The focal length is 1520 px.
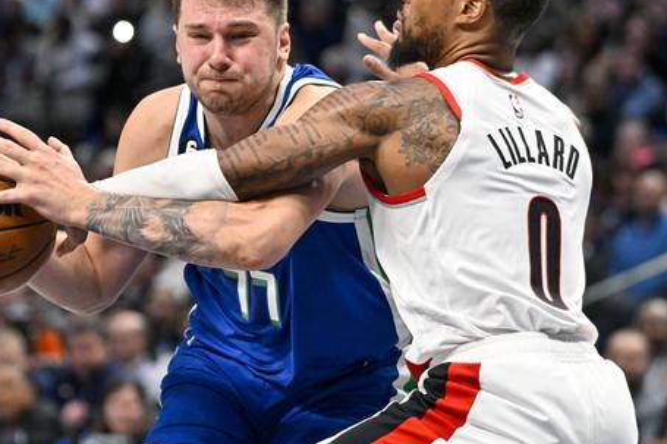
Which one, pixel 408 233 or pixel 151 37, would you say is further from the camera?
pixel 151 37

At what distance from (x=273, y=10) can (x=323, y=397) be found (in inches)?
40.9

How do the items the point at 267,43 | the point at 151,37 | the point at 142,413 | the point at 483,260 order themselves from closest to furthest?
1. the point at 483,260
2. the point at 267,43
3. the point at 142,413
4. the point at 151,37

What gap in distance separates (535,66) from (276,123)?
323 inches

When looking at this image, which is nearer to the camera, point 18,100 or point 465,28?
point 465,28

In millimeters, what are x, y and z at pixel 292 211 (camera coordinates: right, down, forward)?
(-93, -23, 3466)

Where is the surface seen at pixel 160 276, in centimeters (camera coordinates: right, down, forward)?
(-120, 38, 1056)

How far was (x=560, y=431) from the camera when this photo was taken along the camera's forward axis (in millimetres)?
3233

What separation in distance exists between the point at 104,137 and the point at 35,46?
1.98 m

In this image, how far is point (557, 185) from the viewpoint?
3415mm

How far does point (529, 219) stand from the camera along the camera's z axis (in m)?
3.34

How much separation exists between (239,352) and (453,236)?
1027mm

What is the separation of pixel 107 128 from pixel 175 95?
28.4 ft

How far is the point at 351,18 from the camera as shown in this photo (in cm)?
1285

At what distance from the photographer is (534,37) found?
1219cm

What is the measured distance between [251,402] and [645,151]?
6.54 m

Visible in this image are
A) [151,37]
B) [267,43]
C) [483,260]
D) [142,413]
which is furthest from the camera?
[151,37]

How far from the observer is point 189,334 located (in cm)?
428

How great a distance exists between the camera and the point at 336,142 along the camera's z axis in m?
3.36

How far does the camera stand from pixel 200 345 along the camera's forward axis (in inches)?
166

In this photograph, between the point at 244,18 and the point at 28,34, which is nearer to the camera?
the point at 244,18

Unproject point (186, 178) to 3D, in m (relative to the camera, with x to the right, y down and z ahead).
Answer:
(-0.34, -0.10, 3.53)

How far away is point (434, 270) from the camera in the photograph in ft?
10.9
